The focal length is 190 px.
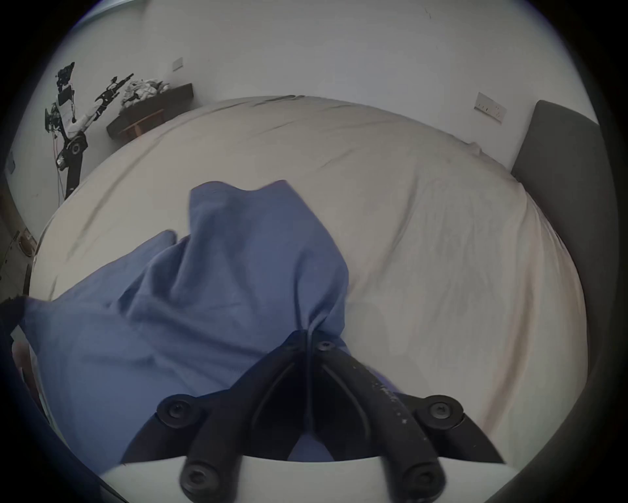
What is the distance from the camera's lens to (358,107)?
0.670 meters

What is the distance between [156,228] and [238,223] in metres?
0.116

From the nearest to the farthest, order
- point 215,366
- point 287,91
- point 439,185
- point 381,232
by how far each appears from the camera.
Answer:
1. point 215,366
2. point 381,232
3. point 439,185
4. point 287,91

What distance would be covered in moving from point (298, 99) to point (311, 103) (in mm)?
178

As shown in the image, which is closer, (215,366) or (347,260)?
(215,366)

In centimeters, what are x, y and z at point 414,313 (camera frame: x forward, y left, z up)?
(12.2, -7.6, -4.7)

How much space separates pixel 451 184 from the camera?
0.258 metres

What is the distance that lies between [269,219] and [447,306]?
174mm

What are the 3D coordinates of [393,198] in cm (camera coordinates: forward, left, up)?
(20.9, -9.7, 6.5)

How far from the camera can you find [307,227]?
15.8cm

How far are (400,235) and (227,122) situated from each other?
1.957 feet

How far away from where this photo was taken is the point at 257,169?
0.785 ft

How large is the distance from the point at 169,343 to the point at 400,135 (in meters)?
0.613

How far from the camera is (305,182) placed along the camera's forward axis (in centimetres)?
21.9

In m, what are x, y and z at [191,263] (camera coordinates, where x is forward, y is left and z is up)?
(0.132, 0.101, -0.009)

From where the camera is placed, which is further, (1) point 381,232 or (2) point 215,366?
(1) point 381,232

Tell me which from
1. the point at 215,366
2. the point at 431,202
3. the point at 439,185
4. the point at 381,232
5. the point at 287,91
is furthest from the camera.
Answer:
the point at 287,91

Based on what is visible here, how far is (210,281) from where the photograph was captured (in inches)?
5.11

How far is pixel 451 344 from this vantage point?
4.15 inches

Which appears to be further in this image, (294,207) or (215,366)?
(294,207)

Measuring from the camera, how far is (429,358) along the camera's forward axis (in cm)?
10.2

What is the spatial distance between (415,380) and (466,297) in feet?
0.299

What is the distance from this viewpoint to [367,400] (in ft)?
0.161
